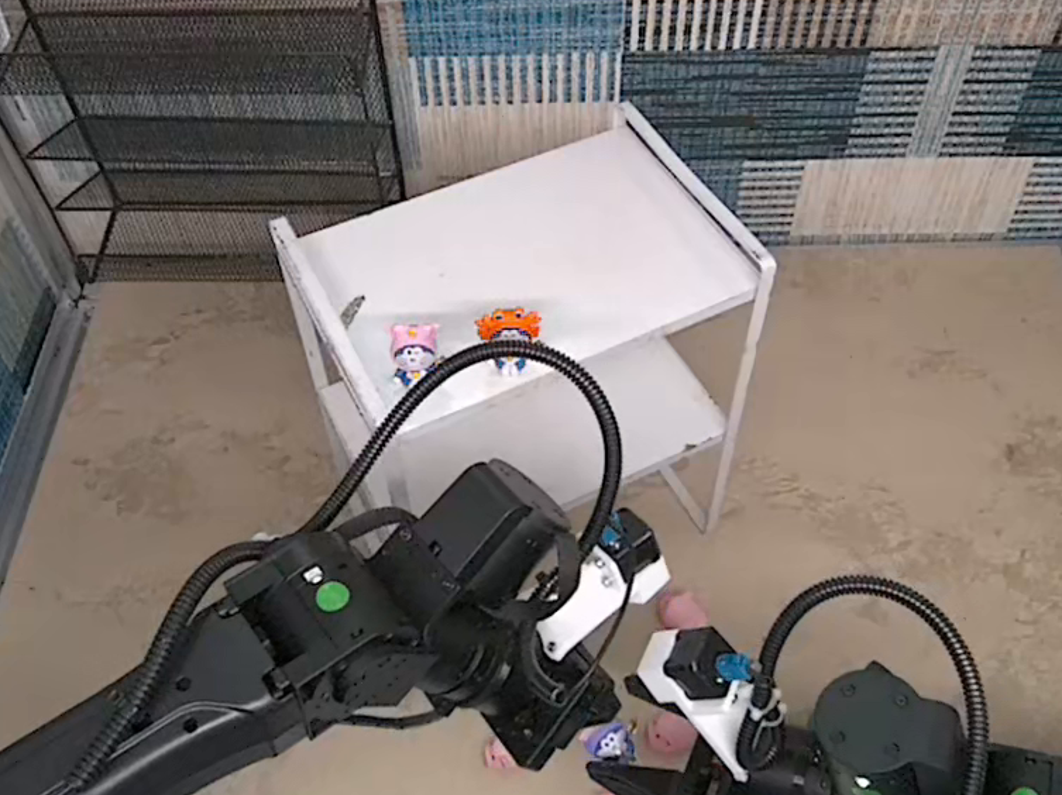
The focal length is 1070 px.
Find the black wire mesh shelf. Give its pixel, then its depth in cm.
(171, 116), 112.0 cm
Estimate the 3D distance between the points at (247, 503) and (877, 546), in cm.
60.0
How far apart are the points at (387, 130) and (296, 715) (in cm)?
72.2
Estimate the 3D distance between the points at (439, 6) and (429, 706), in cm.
68.6
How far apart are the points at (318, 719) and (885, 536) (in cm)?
66.1
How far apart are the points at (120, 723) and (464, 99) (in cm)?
79.9
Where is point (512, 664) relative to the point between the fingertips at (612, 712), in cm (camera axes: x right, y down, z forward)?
-6.2, -6.0, -10.2
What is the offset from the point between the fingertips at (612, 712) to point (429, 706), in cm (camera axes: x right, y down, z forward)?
-10.9, -3.2, -8.8
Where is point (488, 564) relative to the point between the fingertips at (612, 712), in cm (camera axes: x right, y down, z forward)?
-7.3, -12.3, -14.6
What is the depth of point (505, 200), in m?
0.813
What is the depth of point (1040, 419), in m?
1.090
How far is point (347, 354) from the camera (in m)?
0.681
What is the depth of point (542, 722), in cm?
59.9
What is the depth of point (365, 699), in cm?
50.1
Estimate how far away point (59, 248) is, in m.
1.232
